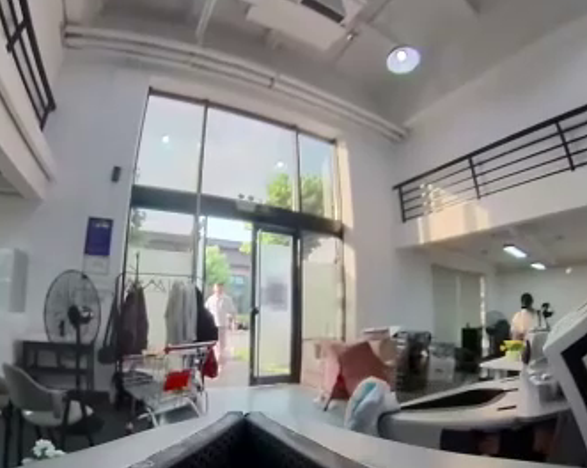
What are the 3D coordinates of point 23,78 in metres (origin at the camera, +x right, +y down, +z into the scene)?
(-2.782, -1.912, 1.907)

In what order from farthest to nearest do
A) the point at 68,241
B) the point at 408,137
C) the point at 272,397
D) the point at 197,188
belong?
1. the point at 408,137
2. the point at 197,188
3. the point at 272,397
4. the point at 68,241

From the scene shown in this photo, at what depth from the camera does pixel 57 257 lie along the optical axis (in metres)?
2.398

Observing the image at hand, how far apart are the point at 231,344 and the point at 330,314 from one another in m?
1.870

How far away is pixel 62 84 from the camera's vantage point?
113.56 inches

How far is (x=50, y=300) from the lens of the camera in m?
2.164

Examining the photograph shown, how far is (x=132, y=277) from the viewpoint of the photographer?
2.939 metres

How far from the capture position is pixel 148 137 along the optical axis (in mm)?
3634

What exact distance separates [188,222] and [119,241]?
1.049 meters

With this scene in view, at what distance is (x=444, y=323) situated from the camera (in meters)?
5.892

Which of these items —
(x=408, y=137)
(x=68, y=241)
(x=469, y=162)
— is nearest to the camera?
(x=68, y=241)

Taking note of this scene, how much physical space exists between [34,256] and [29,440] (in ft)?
6.879

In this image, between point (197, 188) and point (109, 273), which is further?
point (197, 188)

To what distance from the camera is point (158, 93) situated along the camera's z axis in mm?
3917

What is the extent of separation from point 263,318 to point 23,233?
3550 millimetres

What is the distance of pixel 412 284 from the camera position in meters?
5.465

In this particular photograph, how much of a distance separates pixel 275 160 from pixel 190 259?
7.812 ft

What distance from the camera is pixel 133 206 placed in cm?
326.7

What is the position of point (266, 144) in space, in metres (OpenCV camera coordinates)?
(-0.443, -1.623, 4.826)

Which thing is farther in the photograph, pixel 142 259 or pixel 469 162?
pixel 469 162

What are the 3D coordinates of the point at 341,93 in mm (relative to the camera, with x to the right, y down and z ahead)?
(1034, -2883, 5426)

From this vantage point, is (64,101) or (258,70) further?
(258,70)

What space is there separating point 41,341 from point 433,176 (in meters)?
6.746
